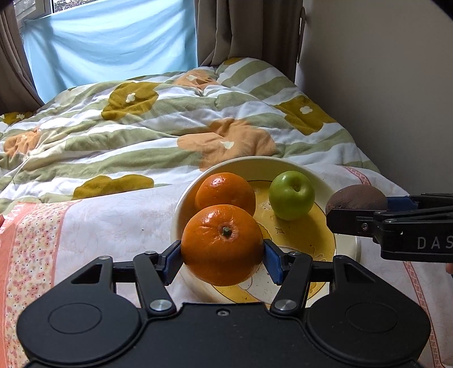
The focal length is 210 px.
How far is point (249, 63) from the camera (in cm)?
87.3
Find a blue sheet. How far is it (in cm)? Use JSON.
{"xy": [101, 40], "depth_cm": 87.6}
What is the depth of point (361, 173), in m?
0.299
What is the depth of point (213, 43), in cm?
92.3
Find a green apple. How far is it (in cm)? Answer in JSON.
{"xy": [291, 192], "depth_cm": 20.9}
